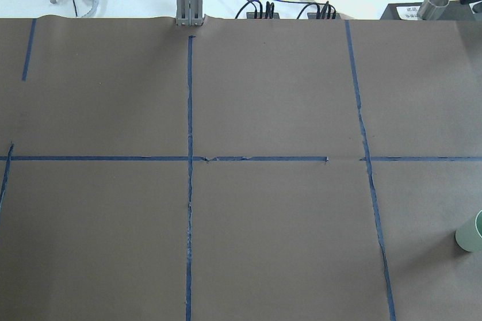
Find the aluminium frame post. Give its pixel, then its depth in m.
(188, 12), 0.992 m
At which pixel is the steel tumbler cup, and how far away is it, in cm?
(428, 11), 107.7 cm
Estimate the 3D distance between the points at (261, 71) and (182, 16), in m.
0.24
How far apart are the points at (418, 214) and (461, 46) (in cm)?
49.8
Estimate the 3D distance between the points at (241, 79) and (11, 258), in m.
0.66
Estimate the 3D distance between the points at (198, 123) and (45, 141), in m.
0.35
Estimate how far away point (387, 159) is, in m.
0.90
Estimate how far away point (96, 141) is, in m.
0.91
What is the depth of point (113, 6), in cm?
119.7
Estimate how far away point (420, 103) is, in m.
0.95
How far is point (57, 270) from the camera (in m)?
0.80
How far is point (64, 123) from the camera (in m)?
0.93
